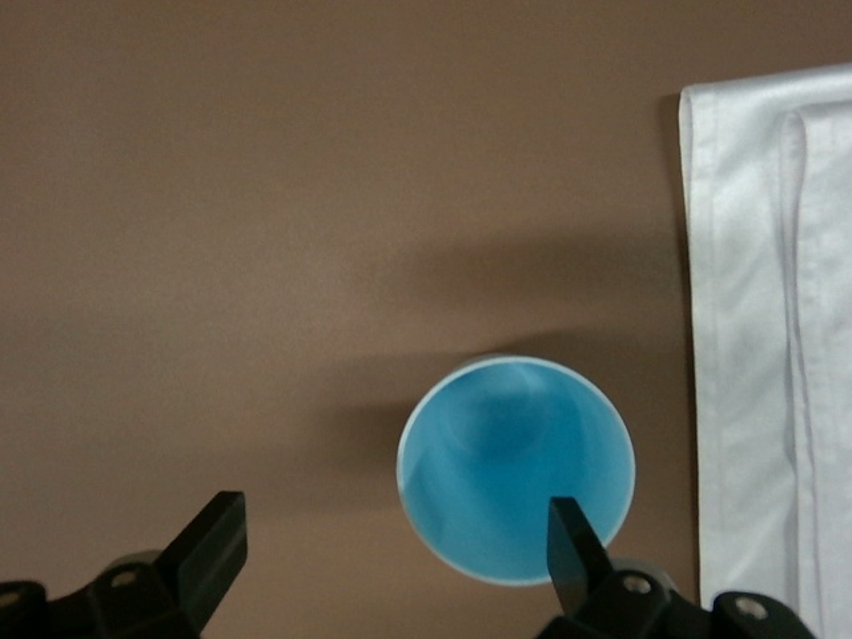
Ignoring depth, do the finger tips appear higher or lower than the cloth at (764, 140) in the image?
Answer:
lower
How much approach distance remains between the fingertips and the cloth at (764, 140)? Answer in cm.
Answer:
7.8 cm
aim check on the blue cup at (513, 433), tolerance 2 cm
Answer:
nope
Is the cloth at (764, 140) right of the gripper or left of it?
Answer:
right
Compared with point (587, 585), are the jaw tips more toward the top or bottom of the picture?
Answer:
top
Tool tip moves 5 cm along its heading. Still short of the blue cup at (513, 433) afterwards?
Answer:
yep
